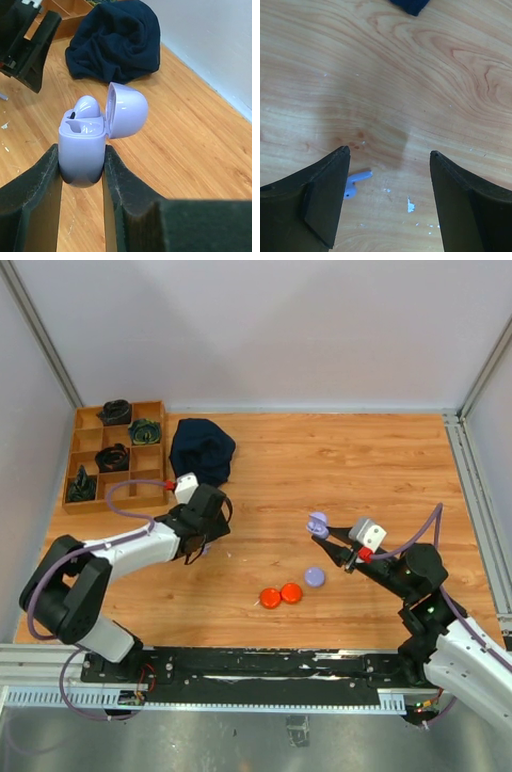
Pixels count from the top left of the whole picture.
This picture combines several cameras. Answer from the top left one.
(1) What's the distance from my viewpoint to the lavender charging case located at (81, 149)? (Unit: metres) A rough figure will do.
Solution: approx. 0.11 m
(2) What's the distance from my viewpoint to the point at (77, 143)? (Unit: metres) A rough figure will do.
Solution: approx. 0.11 m
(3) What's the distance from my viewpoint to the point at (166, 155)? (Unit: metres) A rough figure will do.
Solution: approx. 0.48 m
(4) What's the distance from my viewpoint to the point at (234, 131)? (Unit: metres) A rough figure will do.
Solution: approx. 0.60 m
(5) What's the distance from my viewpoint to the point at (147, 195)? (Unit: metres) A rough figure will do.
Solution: approx. 0.08 m
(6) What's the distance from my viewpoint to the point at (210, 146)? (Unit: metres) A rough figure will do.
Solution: approx. 0.54 m
